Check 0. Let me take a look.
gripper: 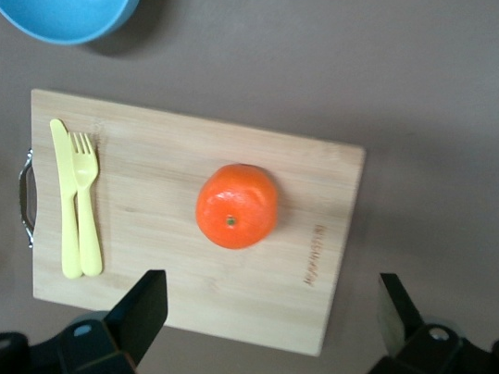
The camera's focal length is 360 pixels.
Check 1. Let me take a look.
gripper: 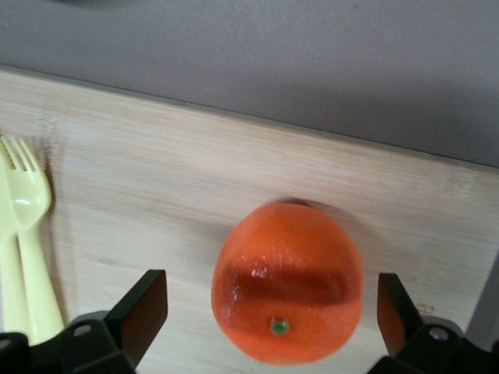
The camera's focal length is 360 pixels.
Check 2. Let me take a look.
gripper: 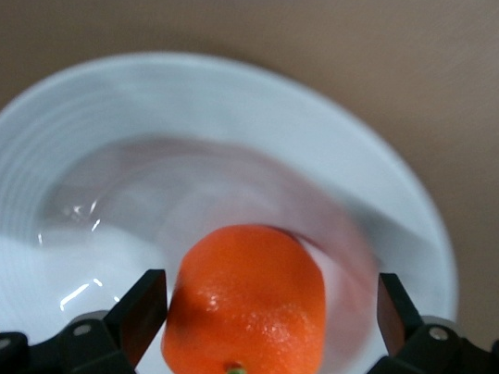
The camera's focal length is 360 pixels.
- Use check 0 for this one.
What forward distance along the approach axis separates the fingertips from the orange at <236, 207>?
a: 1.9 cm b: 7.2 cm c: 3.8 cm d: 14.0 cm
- d: 14.0 cm
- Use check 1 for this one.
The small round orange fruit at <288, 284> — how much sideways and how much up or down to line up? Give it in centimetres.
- Right: 0.7 cm / up: 0.8 cm.
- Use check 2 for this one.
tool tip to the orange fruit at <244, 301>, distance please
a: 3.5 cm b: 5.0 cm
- a: 3.5 cm
